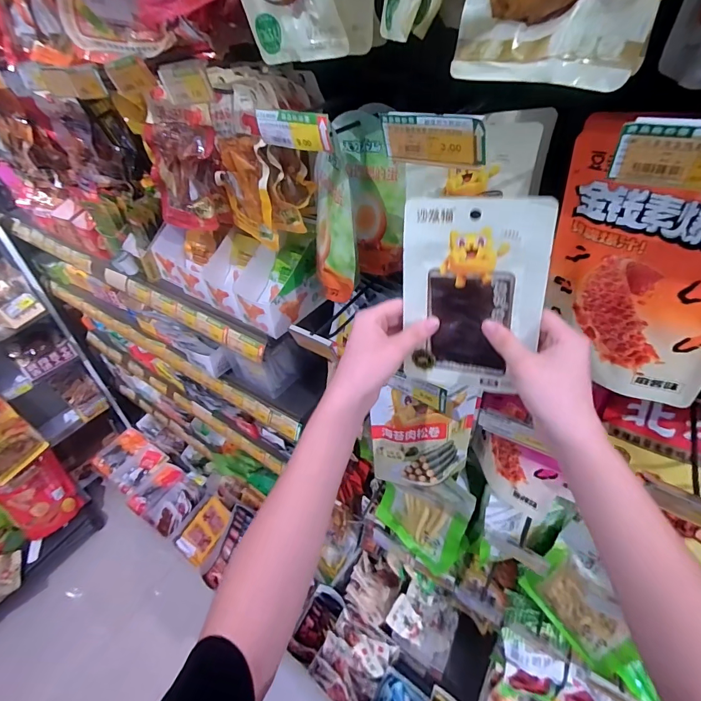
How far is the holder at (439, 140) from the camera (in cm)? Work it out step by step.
Edge pixels: (384, 137), (485, 142)
True size ≈ 8.3 cm
Size in the image = sqrt((485 - 384)^2 + (142 - 137)^2) = 101 px
Focal length ≈ 400 px
Depth = focal length * true size / size in the image = 400 * 8.3 / 101 = 32.9 cm
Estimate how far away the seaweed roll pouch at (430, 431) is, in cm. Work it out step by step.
Edge pixels: (369, 418), (476, 418)
True size ≈ 16.4 cm
Size in the image = 476 - 369 = 107 px
Depth = focal length * true size / size in the image = 400 * 16.4 / 107 = 61.3 cm
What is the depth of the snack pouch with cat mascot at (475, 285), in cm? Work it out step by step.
Edge pixels: (482, 197), (483, 390)
True size ≈ 18.5 cm
Size in the image = sqrt((483 - 482)^2 + (390 - 197)^2) = 193 px
Depth = focal length * true size / size in the image = 400 * 18.5 / 193 = 38.3 cm
